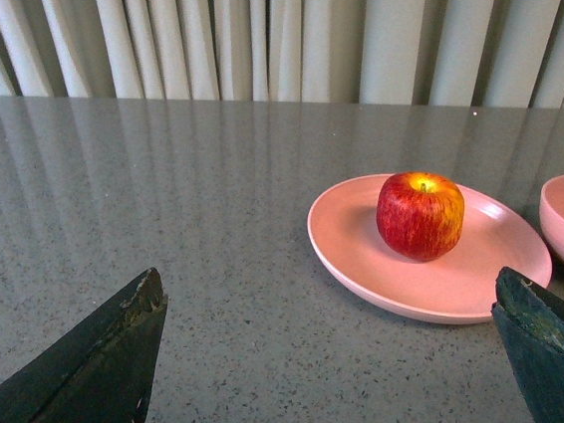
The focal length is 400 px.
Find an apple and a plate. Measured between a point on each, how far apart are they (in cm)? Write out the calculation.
Apple: pixel (421, 204), depth ≈ 30.3 cm
Plate: pixel (449, 289), depth ≈ 30.9 cm
Difference across the image ≈ 7.1 cm
Depth difference = 30.9 - 30.3 = 0.6 cm
Total distance = √(difference across the image² + depth difference²) = √(7.1² + 0.6²) = 7.1 cm
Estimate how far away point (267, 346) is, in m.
0.261
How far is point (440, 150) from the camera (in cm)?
56.0
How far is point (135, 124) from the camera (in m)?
0.622
